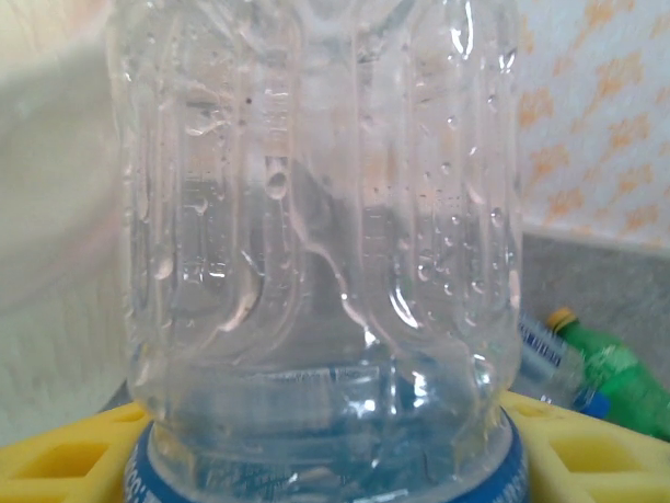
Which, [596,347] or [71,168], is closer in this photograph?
[71,168]

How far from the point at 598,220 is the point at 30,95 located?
0.742 m

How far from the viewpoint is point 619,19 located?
436 millimetres

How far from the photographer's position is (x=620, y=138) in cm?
55.1

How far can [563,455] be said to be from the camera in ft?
0.228

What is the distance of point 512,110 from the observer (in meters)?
0.474

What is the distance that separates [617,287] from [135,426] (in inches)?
26.92

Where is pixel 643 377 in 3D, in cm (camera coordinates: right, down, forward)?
(31.0, 12.7, 42.9)

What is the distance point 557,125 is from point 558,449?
555mm

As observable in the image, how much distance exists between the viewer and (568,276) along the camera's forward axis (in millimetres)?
589

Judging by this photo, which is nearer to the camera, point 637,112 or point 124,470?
point 124,470

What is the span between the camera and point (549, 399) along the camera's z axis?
1.327 feet

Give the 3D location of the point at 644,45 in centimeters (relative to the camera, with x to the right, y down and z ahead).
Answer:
(33.1, -22.0, 45.8)

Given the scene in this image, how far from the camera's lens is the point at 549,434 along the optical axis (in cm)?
6.9

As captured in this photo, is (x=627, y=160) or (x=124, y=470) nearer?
(x=124, y=470)

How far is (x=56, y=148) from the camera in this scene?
0.452 ft

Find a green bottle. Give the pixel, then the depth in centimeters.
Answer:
[630,377], 42.9 centimeters
